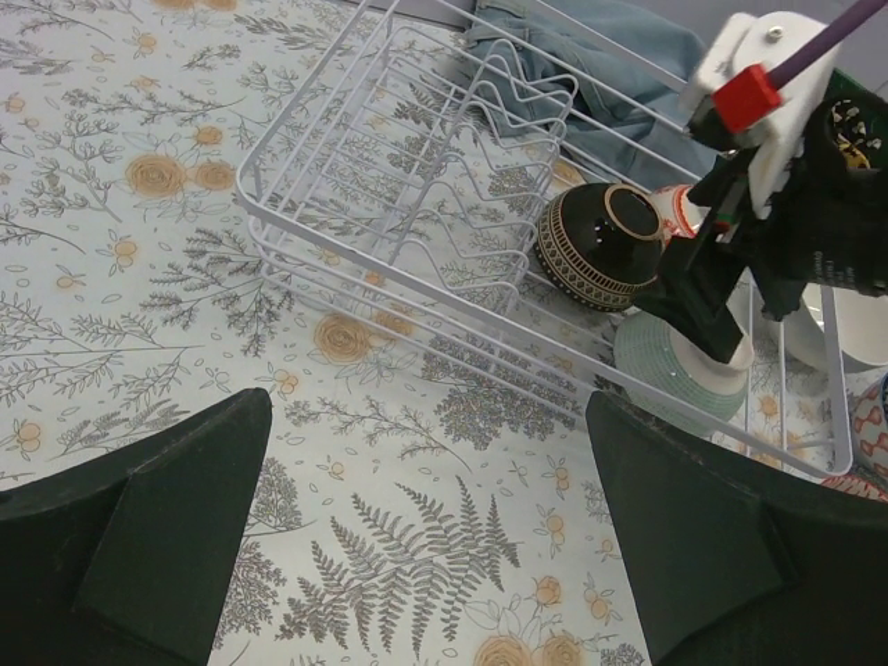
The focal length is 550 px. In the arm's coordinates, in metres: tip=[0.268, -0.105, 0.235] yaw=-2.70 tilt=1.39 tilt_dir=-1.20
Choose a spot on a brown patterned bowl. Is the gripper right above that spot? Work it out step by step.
Brown patterned bowl: at (600, 243)
Where the gripper would land: (311, 527)
Error right in the image ≈ 0.179 m
Error up in the image ≈ 0.202 m
Image right, in the arm's axes = (cos(yaw), sin(yaw)) = (cos(-2.70), sin(-2.70)) = (-0.904, -0.427)
Image up, in the arm's axes = (-sin(yaw), cos(yaw)) = (0.427, -0.904)
Move = error right * image right + error up * image up = 0.179 * (-0.904, -0.427) + 0.202 * (0.427, -0.904) = (-0.076, -0.259) m
Goal = tip + move = (0.268, -0.105) + (-0.076, -0.259) = (0.192, -0.364) m
Distance to move = sqrt((-0.076)^2 + (-0.259)^2) = 0.270 m
Lined up (within 0.02 m)? 0.270 >= 0.02, so no
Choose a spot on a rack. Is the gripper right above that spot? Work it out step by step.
Rack: at (393, 204)
Where the gripper would land: (311, 527)
Error right in the image ≈ 0.038 m
Error up in the image ≈ 0.258 m
Image right, in the arm's axes = (cos(yaw), sin(yaw)) = (cos(-2.70), sin(-2.70)) = (-0.904, -0.427)
Image up, in the arm's axes = (-sin(yaw), cos(yaw)) = (0.427, -0.904)
Move = error right * image right + error up * image up = 0.038 * (-0.904, -0.427) + 0.258 * (0.427, -0.904) = (0.076, -0.249) m
Goal = tip + move = (0.268, -0.105) + (0.076, -0.249) = (0.344, -0.354) m
Distance to move = sqrt(0.076^2 + (-0.249)^2) = 0.260 m
Lined up (within 0.02 m)? 0.260 >= 0.02, so no
